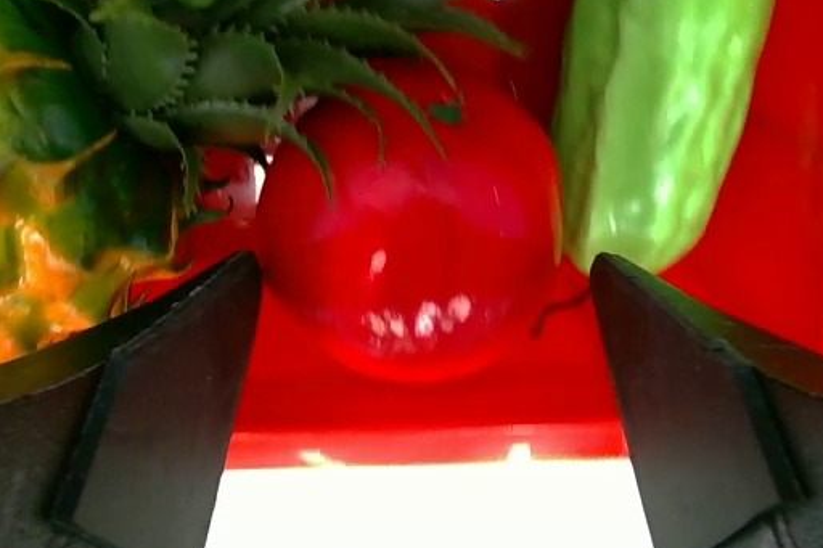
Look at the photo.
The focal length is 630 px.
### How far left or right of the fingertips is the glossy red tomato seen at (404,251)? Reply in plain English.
Maybe 0.5 cm left.

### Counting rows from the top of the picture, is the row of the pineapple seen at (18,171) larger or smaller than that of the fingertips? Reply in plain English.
The row number is smaller for the pineapple seen at (18,171).

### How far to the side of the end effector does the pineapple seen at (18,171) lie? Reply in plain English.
7.8 cm left, approximately.

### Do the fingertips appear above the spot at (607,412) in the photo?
Yes.

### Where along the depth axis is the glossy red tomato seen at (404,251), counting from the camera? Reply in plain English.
Estimated at 13.4 cm.

